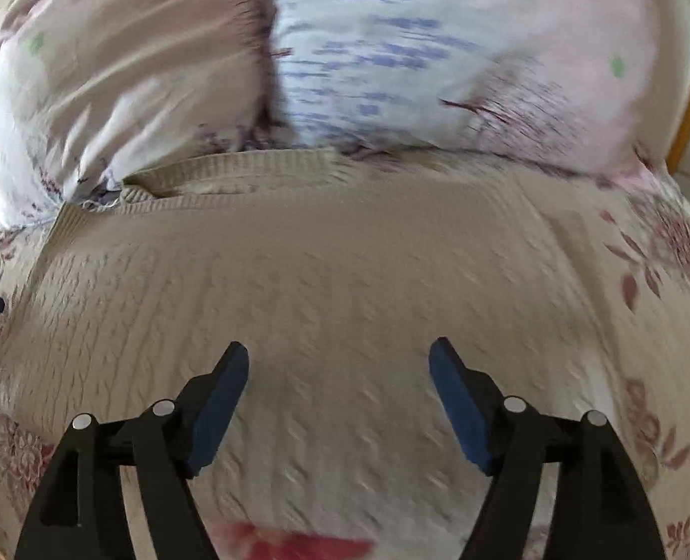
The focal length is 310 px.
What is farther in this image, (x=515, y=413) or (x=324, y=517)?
(x=324, y=517)

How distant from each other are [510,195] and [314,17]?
0.677 feet

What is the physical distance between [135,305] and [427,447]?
0.170 m

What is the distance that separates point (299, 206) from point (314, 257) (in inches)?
2.32

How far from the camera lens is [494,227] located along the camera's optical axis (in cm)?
18.6

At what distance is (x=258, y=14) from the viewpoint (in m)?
0.184

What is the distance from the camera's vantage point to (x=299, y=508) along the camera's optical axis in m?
0.096

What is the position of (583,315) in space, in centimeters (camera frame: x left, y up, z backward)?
(-13.9, -2.3, -14.0)

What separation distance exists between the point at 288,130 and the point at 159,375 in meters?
0.219

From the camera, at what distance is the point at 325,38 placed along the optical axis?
0.181 m

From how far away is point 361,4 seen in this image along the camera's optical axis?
156mm

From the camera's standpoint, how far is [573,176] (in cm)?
24.0

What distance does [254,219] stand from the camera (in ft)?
0.661

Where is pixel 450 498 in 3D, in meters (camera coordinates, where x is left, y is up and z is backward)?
(-0.043, -0.088, -0.095)

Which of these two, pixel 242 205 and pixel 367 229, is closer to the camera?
pixel 367 229

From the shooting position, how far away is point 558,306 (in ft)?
0.475

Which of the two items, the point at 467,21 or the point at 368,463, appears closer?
the point at 368,463

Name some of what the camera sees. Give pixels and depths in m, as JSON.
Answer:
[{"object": "sweater", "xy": [319, 290], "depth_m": 0.156}, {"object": "pillows", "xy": [390, 55], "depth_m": 0.182}]
